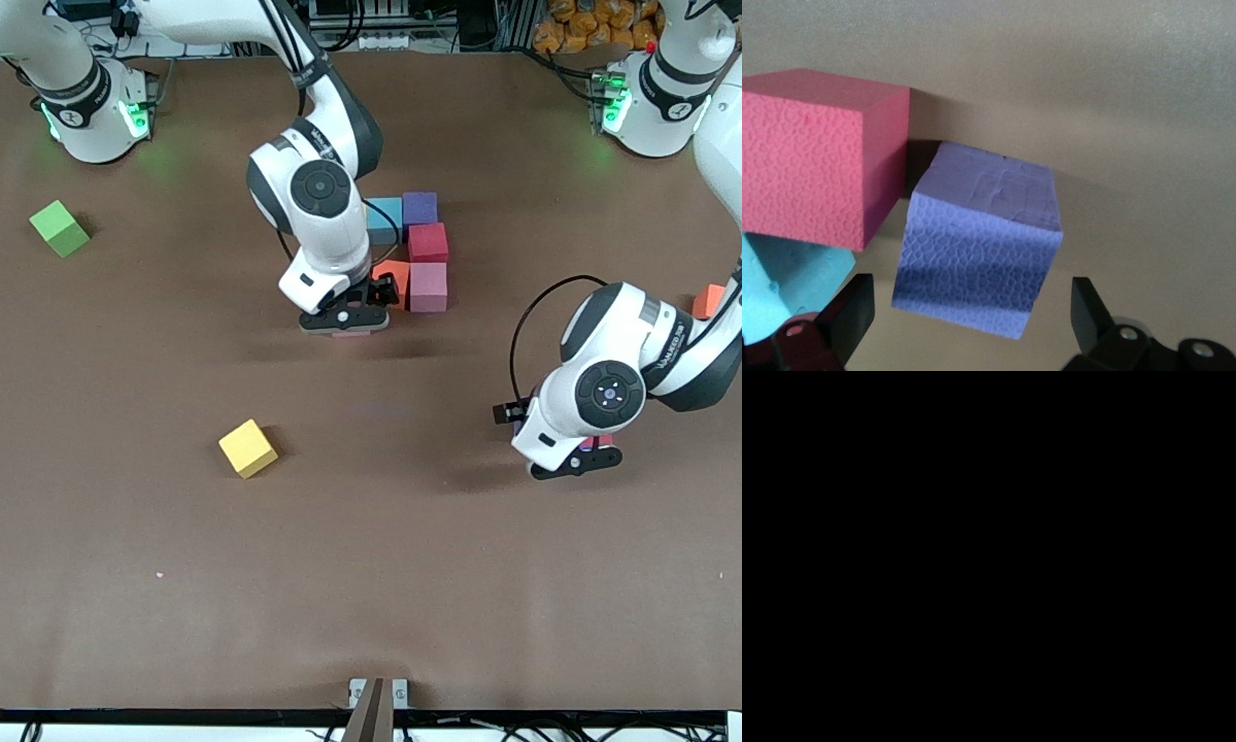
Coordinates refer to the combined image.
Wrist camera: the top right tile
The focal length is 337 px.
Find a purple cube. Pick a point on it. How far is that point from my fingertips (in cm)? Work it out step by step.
Where the fingertips would meet: at (973, 294), depth ~ 16.4 cm
Purple cube: at (979, 237), depth ~ 12.9 cm
Forward = object depth - fingertip depth = 12.9 - 16.4 = -3.5 cm
Right of the fingertips ~ 0.4 cm
Down from the fingertips ~ -3.5 cm
Total distance = sqrt(forward**2 + right**2 + down**2) = sqrt((-3.5)**2 + 0.4**2 + (-3.5)**2) = 5.0 cm
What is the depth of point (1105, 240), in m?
0.20
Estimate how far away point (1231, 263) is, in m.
0.20
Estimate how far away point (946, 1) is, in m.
0.15
